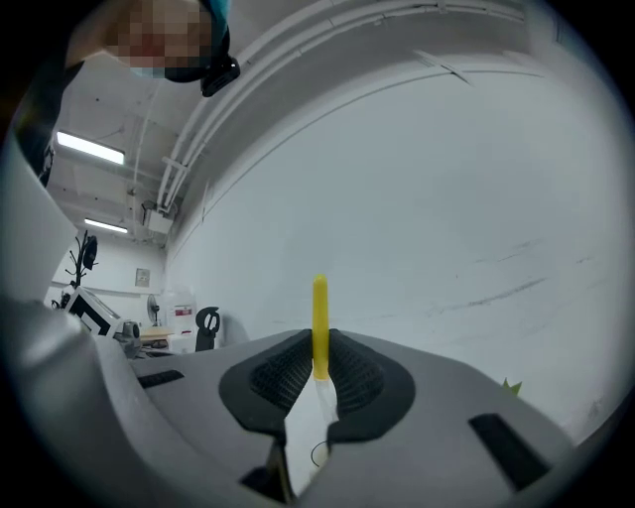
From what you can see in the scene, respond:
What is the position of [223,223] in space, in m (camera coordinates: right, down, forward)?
(-0.839, -0.260, 1.144)

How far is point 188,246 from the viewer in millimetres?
1810

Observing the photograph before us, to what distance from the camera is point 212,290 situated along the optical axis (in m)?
1.08

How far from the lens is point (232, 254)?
962 mm

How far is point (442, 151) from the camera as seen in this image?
0.40 metres

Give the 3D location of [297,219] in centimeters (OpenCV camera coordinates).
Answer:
(-11.5, -16.1, 69.0)

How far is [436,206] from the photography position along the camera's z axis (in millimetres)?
399

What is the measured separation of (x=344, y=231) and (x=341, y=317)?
0.31 meters

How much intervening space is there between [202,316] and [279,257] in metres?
0.67

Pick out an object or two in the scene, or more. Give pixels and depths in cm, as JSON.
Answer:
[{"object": "yellow brush handle", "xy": [319, 327], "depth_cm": 10.0}]

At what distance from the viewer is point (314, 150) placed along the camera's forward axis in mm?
728

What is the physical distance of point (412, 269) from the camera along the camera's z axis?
0.41 meters

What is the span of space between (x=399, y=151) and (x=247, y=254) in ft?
3.08

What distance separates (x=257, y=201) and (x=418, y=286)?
97.3cm

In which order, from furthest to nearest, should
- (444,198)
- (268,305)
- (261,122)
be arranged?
(261,122) → (268,305) → (444,198)

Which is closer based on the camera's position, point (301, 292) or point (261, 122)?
point (301, 292)

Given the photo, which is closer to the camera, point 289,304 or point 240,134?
point 289,304

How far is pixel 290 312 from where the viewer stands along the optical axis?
620 mm
